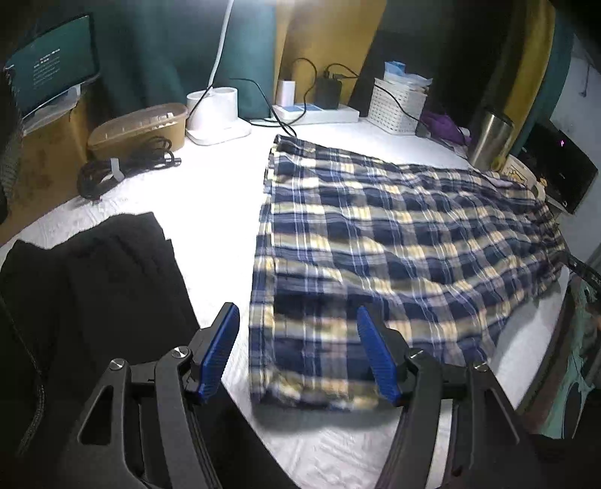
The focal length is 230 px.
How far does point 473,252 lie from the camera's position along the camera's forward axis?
195 mm

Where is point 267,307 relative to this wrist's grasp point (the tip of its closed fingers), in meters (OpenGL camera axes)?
(-0.019, -0.002, -0.011)

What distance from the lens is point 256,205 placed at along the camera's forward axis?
0.23 m

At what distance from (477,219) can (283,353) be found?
0.28 m

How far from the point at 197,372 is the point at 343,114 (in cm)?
49.6

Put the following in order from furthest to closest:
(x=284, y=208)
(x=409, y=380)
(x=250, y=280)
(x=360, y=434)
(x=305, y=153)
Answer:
(x=305, y=153), (x=284, y=208), (x=250, y=280), (x=360, y=434), (x=409, y=380)

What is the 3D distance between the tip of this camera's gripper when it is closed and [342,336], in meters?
0.03

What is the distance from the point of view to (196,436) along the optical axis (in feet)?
0.14

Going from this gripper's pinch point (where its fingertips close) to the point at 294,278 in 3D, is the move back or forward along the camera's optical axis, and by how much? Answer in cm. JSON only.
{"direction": "forward", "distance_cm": 2.5}

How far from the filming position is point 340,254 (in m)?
0.18

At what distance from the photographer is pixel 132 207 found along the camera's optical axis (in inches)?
7.98

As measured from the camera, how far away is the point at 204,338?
3.35 inches

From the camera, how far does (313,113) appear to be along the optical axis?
1.275 feet

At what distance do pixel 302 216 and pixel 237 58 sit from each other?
0.30 metres

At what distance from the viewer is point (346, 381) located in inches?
4.59

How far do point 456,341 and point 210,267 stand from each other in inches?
7.91

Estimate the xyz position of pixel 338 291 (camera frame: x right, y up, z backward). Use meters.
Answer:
(0.027, -0.028, -0.154)

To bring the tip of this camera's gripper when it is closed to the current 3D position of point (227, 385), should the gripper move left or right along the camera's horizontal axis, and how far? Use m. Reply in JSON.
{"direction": "left", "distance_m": 0.044}

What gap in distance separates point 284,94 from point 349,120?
0.15 meters

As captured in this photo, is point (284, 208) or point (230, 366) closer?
point (230, 366)

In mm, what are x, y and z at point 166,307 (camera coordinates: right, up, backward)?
(-90, -40, -136)

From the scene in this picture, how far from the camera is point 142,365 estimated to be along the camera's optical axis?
0.07 meters

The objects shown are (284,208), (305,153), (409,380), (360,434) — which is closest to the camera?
(409,380)

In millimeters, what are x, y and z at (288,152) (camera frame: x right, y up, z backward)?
(-13, 119, -267)

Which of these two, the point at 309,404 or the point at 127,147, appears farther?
the point at 127,147

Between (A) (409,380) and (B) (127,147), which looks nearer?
(A) (409,380)

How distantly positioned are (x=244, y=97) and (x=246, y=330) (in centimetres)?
38.4
